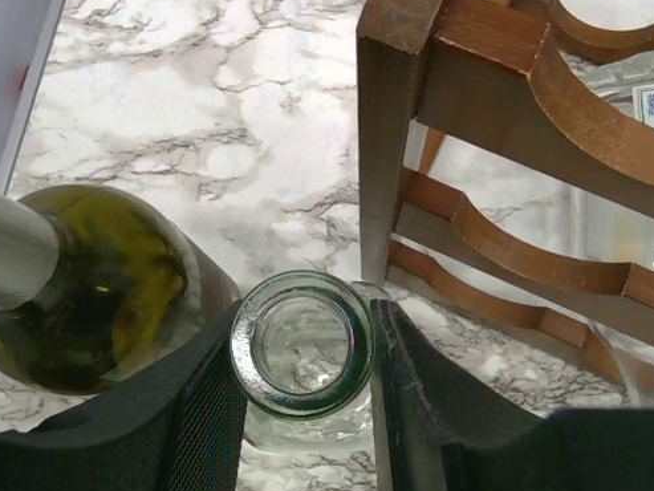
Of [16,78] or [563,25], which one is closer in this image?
[563,25]

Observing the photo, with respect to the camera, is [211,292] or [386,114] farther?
[211,292]

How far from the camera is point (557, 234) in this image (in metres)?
0.375

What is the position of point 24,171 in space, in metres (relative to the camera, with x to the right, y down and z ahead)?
(-0.217, -0.053, 0.413)

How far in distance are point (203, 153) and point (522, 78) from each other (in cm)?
31.4

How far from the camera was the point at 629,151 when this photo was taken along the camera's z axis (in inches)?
5.36

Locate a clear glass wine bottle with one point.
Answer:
(301, 347)

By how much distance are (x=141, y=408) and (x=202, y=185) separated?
33.4cm

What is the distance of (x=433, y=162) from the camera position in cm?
39.4

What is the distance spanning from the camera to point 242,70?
0.422 meters

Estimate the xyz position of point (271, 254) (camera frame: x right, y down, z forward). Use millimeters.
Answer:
(-37, 6, 385)

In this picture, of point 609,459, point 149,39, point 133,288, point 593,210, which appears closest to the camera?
point 609,459

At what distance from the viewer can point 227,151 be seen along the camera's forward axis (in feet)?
1.334

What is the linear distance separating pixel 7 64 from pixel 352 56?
0.271 metres

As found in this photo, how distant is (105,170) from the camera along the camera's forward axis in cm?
41.0

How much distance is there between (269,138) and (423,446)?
1.171 feet

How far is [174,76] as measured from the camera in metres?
0.425

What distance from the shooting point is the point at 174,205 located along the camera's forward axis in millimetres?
399
